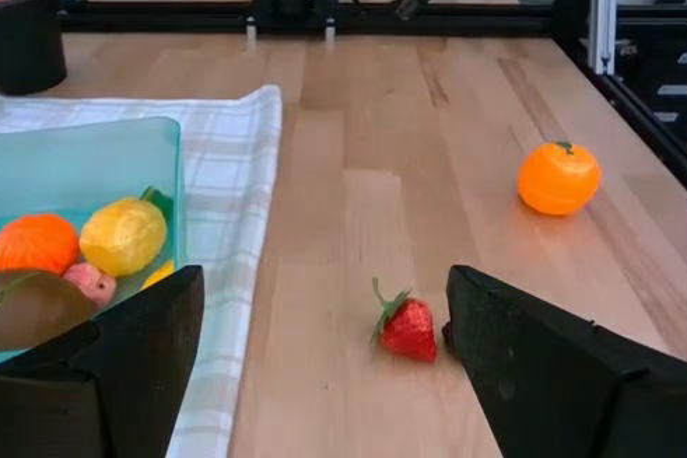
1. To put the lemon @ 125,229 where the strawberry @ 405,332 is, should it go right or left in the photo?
right
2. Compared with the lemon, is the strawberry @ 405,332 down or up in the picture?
down
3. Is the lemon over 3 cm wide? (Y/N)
Y
